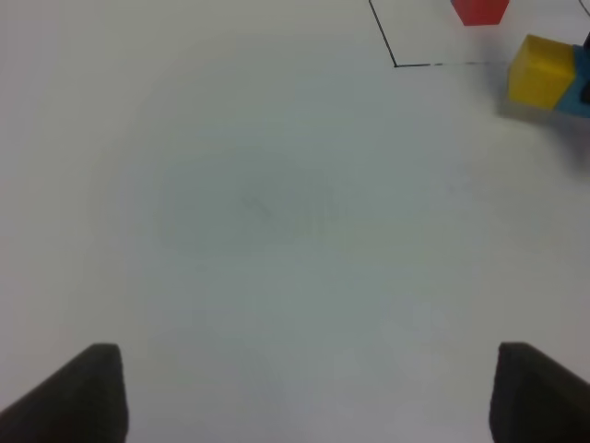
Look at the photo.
For this image, determine the depth of point x=297, y=129.
A) 15.9 centimeters B) 27.5 centimeters C) 82.2 centimeters D) 47.5 centimeters
Answer: D
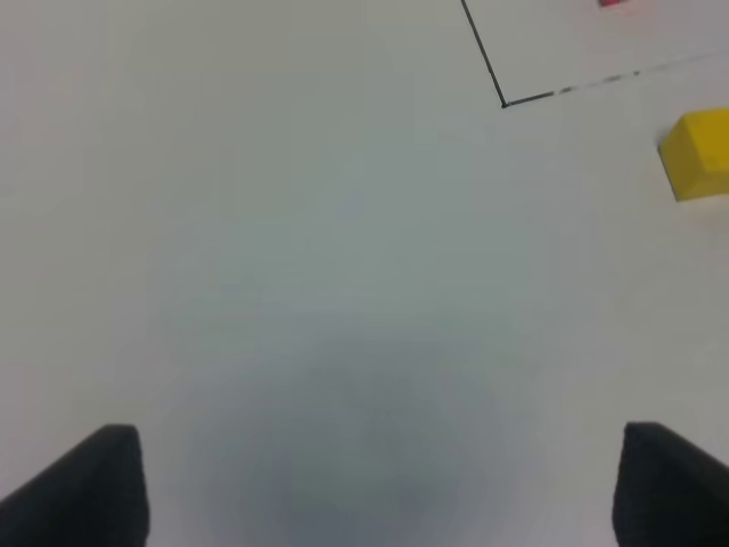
For this image, determine the depth of point x=5, y=455.
A) 18.2 centimeters B) 37.3 centimeters C) 8.9 centimeters D) 76.6 centimeters
Answer: B
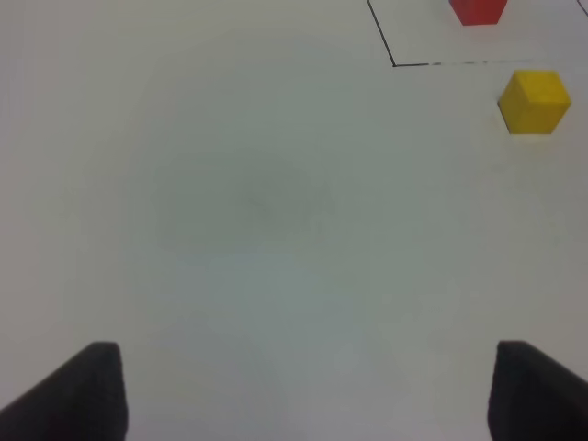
For this image, determine the depth of point x=312, y=103.
A) 85.3 centimeters B) 49.9 centimeters
Answer: B
